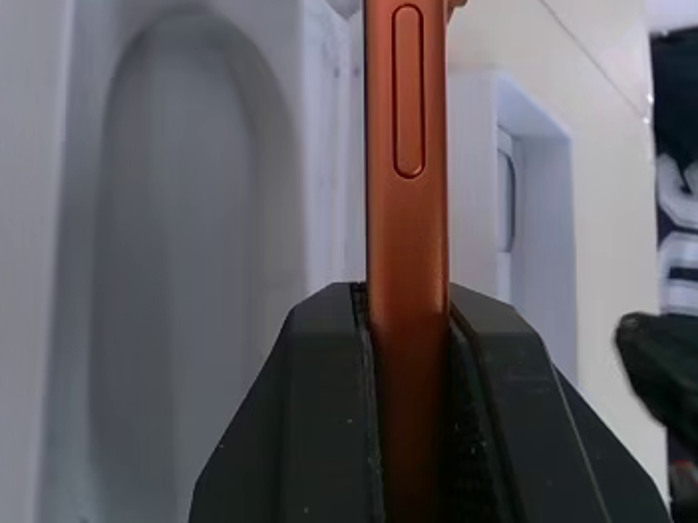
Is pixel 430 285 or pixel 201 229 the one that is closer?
pixel 430 285

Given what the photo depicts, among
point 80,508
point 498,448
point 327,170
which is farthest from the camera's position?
point 327,170

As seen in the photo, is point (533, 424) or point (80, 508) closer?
point (533, 424)

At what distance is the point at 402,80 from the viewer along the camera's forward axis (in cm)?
8.2

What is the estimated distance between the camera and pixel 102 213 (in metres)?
0.153

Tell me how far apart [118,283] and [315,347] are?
0.298 ft

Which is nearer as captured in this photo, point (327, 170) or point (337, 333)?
point (337, 333)

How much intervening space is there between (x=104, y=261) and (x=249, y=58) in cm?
7.4

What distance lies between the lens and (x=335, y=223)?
23.1 centimetres

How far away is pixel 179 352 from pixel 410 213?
0.104m

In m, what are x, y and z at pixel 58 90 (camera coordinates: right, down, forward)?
(-0.050, -0.030, 0.133)

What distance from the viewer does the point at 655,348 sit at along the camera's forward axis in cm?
19.0

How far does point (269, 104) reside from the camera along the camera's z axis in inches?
8.18

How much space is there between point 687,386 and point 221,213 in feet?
0.388

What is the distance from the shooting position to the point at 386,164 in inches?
3.22

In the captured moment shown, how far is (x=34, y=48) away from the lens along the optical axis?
0.444ft

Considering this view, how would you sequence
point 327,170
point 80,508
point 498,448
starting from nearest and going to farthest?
point 498,448, point 80,508, point 327,170

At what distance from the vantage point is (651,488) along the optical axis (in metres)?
0.066

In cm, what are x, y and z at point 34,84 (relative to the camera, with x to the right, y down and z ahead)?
(-5.5, -3.1, 13.4)

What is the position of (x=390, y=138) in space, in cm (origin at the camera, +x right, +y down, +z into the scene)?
(0.4, -1.3, 8.2)

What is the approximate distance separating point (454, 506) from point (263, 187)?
137mm

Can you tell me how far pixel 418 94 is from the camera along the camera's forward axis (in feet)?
0.269

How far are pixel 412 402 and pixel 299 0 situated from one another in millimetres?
168
